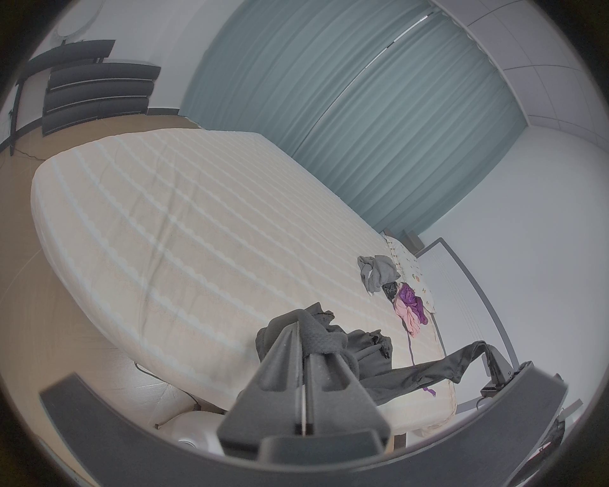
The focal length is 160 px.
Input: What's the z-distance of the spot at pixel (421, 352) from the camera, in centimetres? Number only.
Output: 62.5
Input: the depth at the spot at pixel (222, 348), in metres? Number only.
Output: 0.232
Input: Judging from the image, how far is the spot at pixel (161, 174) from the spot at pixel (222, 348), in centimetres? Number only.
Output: 46.7
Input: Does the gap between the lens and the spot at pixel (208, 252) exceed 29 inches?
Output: no
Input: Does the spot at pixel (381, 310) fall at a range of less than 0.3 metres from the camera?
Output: no
